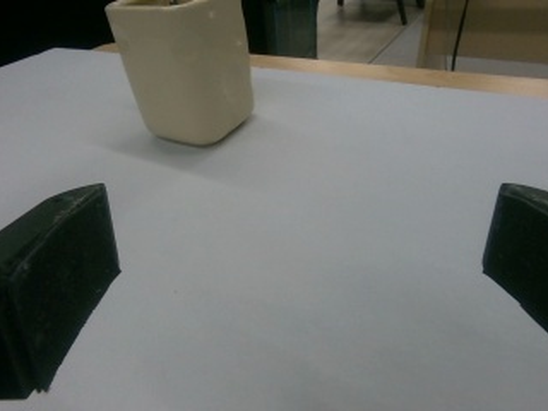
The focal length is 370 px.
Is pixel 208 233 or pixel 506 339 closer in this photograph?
pixel 506 339

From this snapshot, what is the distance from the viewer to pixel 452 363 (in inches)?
6.08

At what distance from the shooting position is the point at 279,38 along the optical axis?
66.21 inches

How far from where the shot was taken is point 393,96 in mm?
360

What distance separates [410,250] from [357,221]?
0.120ft

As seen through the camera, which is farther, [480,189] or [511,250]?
[480,189]

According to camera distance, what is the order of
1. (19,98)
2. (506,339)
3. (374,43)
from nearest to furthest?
1. (506,339)
2. (19,98)
3. (374,43)

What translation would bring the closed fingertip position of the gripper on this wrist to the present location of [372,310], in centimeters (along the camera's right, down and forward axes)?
(3.8, 4.4, 6.6)

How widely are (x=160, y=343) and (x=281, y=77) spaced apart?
0.331 meters

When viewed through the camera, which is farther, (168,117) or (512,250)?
(168,117)

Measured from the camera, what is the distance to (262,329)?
0.177m

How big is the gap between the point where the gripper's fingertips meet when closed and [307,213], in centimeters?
12.6

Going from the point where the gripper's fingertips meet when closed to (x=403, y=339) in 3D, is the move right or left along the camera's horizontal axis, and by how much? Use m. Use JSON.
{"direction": "right", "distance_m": 0.049}

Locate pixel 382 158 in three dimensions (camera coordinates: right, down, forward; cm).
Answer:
(8.1, -3.5, 27.8)

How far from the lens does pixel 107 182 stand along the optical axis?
0.289 m

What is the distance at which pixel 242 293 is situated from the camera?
19.4cm

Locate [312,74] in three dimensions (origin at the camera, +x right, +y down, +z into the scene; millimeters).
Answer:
(44, -149, 423)

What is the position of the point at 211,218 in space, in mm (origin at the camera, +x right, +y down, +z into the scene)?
(-41, 8, 243)

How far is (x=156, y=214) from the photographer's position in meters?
0.252

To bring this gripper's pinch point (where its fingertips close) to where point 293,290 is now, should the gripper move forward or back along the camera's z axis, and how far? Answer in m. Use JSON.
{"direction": "forward", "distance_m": 0.080}

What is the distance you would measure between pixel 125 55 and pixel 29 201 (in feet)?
0.435

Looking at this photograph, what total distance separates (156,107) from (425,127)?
221mm

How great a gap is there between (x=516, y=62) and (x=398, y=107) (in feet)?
4.233

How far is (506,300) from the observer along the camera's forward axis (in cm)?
17.5

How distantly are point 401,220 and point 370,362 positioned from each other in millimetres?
95

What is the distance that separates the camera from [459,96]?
0.346 m

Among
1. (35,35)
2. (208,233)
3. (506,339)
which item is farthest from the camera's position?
(35,35)
